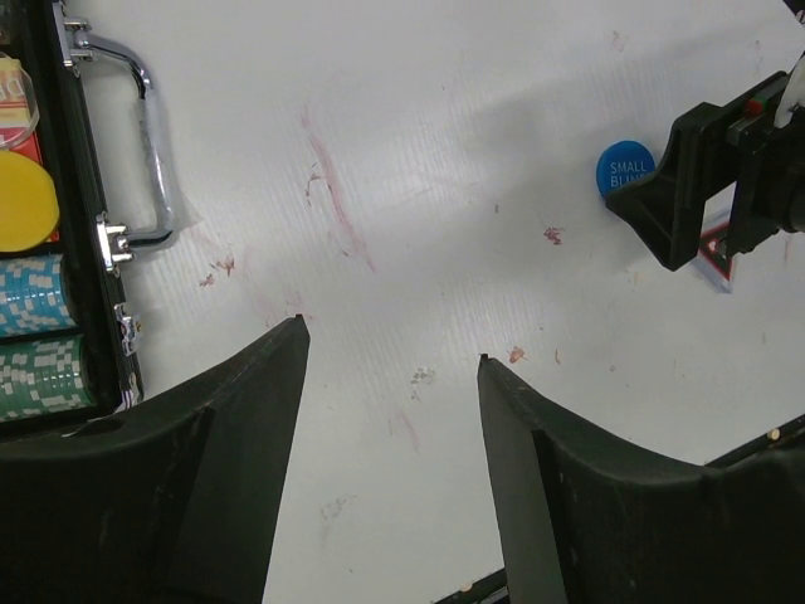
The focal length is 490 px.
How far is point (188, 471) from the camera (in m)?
0.07
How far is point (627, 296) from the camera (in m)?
0.38
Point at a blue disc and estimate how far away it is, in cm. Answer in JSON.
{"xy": [627, 160], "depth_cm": 36.8}
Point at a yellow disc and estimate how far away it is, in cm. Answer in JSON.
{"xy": [29, 206], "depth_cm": 24.6}
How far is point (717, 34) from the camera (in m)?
0.38
